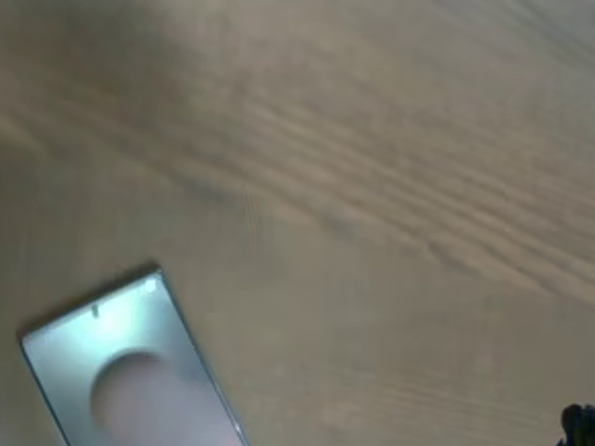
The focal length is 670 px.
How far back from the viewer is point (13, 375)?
0.302 meters

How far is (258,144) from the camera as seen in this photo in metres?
0.391

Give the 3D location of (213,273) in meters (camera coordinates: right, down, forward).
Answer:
(-0.046, 0.027, 0.360)

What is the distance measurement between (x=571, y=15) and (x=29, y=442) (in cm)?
50.7

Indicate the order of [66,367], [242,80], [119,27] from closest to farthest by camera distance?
[66,367] → [119,27] → [242,80]

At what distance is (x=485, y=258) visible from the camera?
0.453 meters

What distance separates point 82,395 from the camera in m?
0.312

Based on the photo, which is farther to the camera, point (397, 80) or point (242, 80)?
point (397, 80)

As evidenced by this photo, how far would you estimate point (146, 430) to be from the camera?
321mm

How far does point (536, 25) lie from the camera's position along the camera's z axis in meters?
0.531

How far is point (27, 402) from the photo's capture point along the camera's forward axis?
30.3 centimetres

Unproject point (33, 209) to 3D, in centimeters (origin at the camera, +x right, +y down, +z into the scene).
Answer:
(-13.2, -0.7, 32.3)

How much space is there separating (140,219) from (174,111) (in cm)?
6.7

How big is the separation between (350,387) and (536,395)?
0.142 meters

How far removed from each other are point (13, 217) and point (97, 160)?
0.173ft

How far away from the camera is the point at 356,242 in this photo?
0.408 meters

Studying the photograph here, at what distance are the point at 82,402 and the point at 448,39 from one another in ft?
1.137

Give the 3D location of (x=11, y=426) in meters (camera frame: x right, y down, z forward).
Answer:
(-0.132, 0.093, 0.297)

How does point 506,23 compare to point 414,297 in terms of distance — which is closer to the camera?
point 414,297

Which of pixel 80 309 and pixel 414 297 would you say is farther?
pixel 414 297

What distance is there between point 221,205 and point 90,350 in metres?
0.107

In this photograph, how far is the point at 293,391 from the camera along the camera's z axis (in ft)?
1.205

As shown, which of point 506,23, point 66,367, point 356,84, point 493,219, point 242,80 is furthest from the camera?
point 506,23
